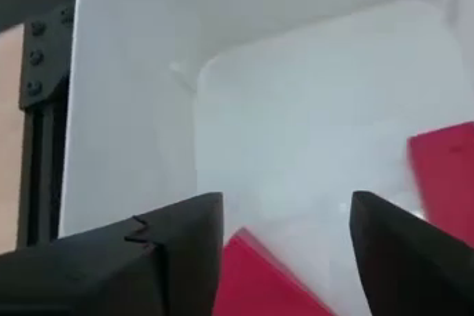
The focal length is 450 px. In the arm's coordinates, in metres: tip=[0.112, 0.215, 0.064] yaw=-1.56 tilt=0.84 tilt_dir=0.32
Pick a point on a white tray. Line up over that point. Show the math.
White tray: at (131, 90)
Where the gripper would land: (335, 263)
Offset right in the picture ~ -0.068 m
Offset up in the picture ~ 0.063 m
Picture right, in the arm's axes = (cos(yaw), sin(yaw)) = (cos(-1.56), sin(-1.56)) = (0.011, -1.000)
Picture up, in the arm's axes = (-sin(yaw), cos(yaw)) = (1.000, 0.011)
Move = offset right * picture right + offset up * picture up = -0.068 * (0.011, -1.000) + 0.063 * (1.000, 0.011) = (0.062, 0.069) m
New position = tip + move = (0.112, 0.215) + (0.062, 0.069) = (0.174, 0.284) m
Length of the move = sqrt(0.062**2 + 0.069**2) = 0.093 m
Lined up already (within 0.02 m)? 0.093 >= 0.02, so no
